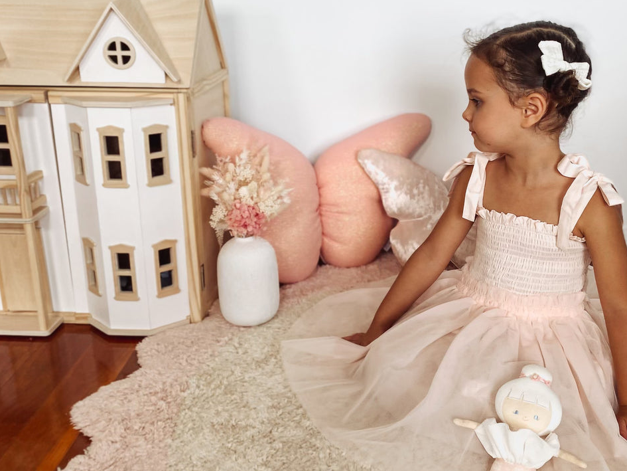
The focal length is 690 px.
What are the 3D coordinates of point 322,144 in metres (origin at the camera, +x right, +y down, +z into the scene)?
(0.03, -0.28, 2.11)

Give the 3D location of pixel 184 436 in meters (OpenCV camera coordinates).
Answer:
(-0.23, 0.36, 1.30)

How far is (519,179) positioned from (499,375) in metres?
0.38

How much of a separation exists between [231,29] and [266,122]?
29 centimetres

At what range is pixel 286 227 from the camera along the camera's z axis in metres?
1.86

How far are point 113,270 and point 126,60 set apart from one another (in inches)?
18.7

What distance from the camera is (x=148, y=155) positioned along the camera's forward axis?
156 centimetres

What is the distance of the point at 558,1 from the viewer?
1.89 meters

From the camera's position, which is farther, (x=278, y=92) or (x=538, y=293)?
(x=278, y=92)

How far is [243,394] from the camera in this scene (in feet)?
4.63

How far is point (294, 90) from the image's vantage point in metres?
2.05

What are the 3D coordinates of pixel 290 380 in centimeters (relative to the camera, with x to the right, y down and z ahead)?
(-4, 29, 142)

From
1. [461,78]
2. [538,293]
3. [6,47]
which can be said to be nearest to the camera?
[538,293]

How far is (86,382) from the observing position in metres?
1.52

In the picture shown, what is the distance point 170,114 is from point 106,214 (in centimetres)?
26

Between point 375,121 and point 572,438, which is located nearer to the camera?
point 572,438

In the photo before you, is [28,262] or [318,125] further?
[318,125]

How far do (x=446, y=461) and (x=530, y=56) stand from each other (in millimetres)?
708

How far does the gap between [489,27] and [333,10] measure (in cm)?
45

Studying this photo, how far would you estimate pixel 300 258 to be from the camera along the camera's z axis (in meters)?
1.88

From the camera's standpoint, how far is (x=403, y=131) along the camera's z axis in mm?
1963

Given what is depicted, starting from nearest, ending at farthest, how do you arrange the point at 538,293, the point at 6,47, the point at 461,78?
the point at 538,293 < the point at 6,47 < the point at 461,78

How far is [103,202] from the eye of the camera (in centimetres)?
159
